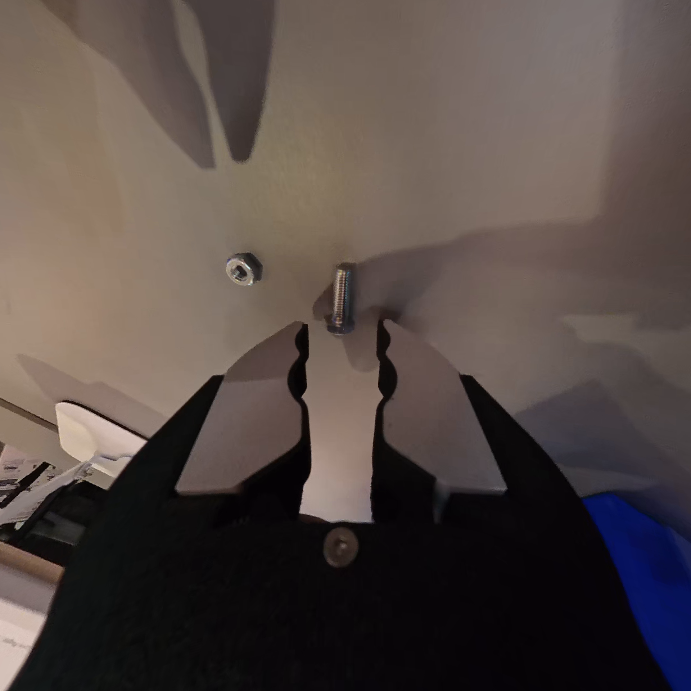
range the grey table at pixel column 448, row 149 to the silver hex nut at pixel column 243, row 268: 10 cm
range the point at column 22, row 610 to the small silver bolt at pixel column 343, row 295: 28 cm
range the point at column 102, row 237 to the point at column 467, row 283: 18 cm
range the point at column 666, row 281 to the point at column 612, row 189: 4 cm
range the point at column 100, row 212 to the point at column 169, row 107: 7 cm
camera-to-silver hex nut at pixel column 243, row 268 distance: 14 cm
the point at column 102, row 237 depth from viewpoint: 15 cm
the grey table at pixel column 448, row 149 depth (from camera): 10 cm
